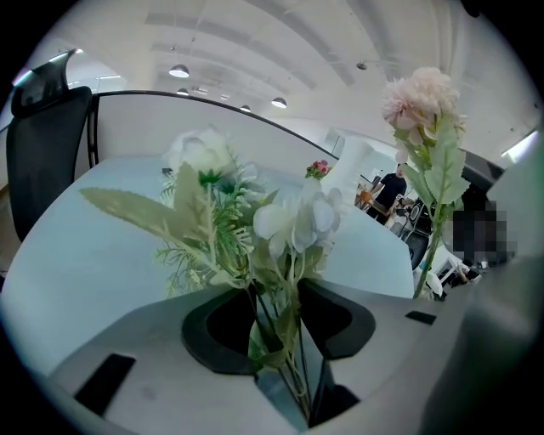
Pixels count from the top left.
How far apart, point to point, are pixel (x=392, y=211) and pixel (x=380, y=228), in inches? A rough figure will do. 66
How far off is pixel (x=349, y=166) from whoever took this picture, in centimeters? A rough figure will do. 19
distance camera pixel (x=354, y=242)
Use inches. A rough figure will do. 12
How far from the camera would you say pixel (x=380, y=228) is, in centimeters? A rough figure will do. 55
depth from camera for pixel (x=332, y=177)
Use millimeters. 209
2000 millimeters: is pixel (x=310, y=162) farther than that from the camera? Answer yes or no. no
